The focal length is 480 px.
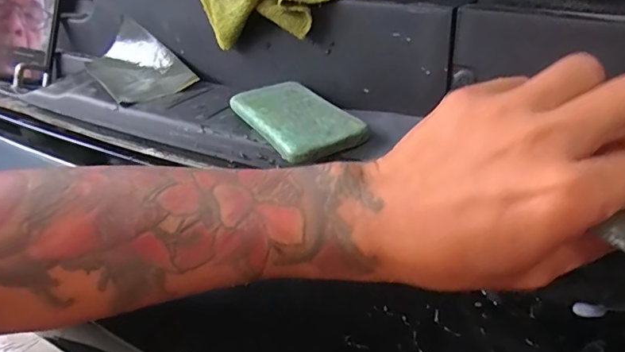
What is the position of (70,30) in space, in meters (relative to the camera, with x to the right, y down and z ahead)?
(-0.264, -0.158, 0.521)

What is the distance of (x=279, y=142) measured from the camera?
303 mm

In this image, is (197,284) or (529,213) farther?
(197,284)

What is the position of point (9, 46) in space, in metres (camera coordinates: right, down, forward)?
(-0.317, -0.135, 0.500)

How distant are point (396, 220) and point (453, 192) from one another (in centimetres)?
2.6

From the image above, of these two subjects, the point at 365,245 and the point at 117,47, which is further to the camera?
the point at 117,47

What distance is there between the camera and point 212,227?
0.22 m

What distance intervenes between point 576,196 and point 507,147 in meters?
0.03

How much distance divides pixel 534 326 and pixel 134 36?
418 millimetres

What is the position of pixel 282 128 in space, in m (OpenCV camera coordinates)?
(-0.020, -0.031, 0.314)

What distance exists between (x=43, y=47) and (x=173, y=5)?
7.11 inches

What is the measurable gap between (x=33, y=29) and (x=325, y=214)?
0.44m

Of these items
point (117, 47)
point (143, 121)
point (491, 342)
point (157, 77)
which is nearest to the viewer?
point (491, 342)

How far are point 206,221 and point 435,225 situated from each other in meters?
0.10

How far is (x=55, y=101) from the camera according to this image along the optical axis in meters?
0.42

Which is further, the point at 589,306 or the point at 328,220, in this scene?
the point at 589,306

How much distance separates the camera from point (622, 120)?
0.19 meters

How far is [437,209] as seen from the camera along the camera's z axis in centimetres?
20.1

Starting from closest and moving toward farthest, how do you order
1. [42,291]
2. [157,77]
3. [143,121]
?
[42,291] < [143,121] < [157,77]

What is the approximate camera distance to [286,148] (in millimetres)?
297

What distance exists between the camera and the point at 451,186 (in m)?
0.20

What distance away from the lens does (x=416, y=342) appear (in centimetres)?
24.8

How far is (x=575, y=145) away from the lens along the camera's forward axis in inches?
7.32
